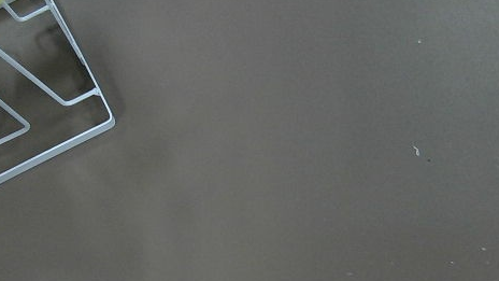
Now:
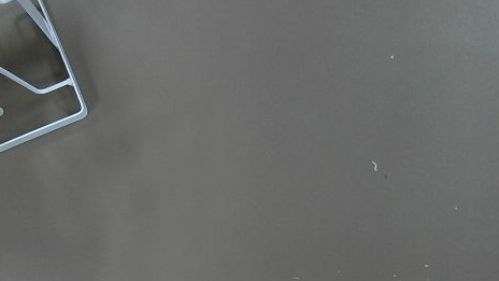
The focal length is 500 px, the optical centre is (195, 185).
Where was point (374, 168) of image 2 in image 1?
[416, 153]
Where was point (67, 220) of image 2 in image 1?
[102, 234]
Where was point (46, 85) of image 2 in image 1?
[72, 97]
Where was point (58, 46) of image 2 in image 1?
[82, 58]
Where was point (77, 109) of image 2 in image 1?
[105, 118]
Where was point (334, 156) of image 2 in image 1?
[373, 145]
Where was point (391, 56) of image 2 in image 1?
[418, 41]
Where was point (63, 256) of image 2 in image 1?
[101, 273]
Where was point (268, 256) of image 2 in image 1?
[316, 254]
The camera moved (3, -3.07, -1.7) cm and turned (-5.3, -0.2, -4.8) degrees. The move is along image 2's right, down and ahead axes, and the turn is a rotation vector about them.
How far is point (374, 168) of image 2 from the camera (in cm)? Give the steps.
Match in image 1: (416, 153)
Lens distortion: small
Without the rotation = (416, 153) rotated by (5.3, 0.2, 4.8) degrees = (424, 125)
Parallax in x = 424 - 374 = 50 px
Pixels from centre = 424 - 195 = 229 px
Depth = (focal length × move right - pixels from centre × move ahead) / parallax = (500 × 3 - 229 × (-1.7)) / 50 = (1500 - (-389.3)) / 50 = 1889.3 / 50 = 37.8 cm
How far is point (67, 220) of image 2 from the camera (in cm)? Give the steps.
Match in image 1: (102, 234)
Lens distortion: small
Without the rotation = (102, 234) rotated by (5.3, 0.2, 4.8) degrees = (102, 180)
Parallax in y = 180 - 220 = -40 px
Pixels from centre = 180 - 185 = -5 px
Depth = (focal length × move down - pixels from centre × move ahead) / parallax = (500 × (-3.07) - (-5) × (-1.7)) / (-40) = (-1535 - 8.5) / (-40) = -1543.5 / (-40) = 38.6 cm
